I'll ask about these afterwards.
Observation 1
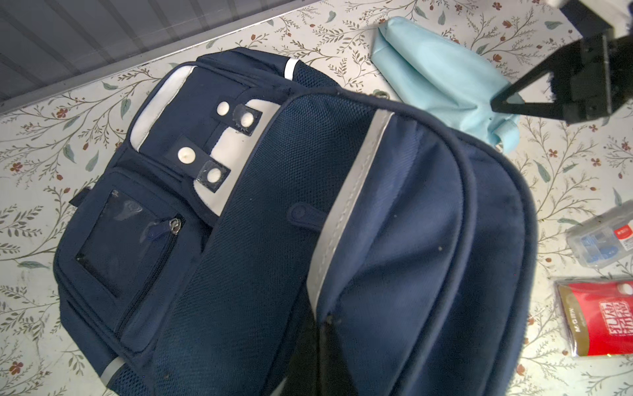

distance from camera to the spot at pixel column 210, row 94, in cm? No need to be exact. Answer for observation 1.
About 25 centimetres

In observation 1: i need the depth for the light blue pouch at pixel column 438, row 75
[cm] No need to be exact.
About 30 centimetres

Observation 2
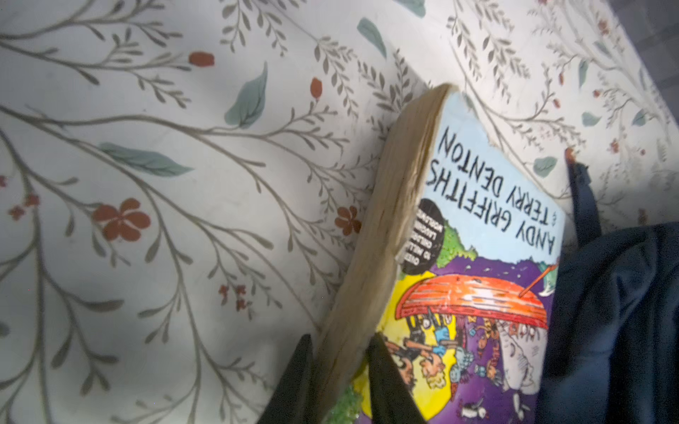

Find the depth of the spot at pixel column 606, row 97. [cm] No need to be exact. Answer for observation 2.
About 22 centimetres

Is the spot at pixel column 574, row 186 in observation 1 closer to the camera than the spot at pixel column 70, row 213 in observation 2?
No

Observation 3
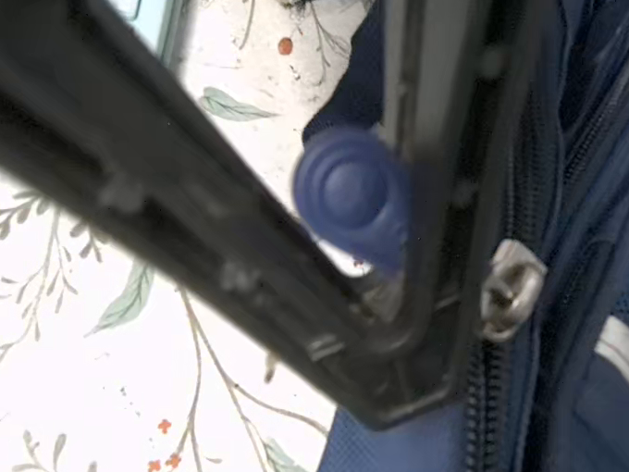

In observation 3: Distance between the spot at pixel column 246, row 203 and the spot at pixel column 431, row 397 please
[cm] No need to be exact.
About 4 centimetres

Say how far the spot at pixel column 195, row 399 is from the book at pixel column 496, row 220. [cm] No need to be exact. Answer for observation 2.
About 16 centimetres

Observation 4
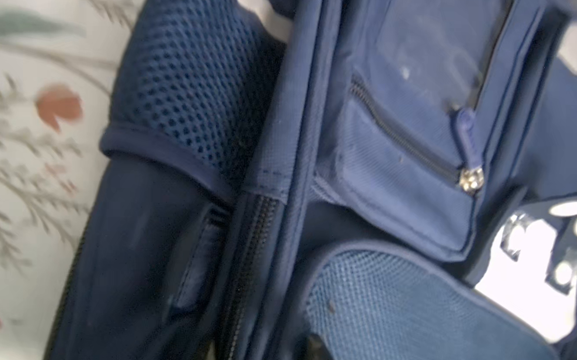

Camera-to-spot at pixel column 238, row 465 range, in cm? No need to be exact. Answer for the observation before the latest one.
About 19 centimetres

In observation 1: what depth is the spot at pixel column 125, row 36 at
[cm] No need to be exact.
About 36 centimetres

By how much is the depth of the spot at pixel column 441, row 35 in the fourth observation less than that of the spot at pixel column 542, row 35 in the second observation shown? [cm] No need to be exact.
3 centimetres

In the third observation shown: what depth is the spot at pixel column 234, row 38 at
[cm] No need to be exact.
About 25 centimetres

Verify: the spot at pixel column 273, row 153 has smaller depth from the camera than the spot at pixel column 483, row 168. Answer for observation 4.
Yes

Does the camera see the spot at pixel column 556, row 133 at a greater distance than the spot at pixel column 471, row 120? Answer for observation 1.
Yes

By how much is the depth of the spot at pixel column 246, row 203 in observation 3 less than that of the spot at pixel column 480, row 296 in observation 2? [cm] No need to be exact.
5 centimetres

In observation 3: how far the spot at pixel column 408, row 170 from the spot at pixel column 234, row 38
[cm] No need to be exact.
About 19 centimetres

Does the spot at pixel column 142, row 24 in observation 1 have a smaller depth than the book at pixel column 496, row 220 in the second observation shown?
No

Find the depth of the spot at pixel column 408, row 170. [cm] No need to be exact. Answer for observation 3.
About 7 centimetres

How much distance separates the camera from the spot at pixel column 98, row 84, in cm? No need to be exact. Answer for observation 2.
About 9 centimetres

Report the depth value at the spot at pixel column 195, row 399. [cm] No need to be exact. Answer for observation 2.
About 9 centimetres

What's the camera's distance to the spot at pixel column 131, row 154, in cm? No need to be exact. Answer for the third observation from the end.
About 9 centimetres

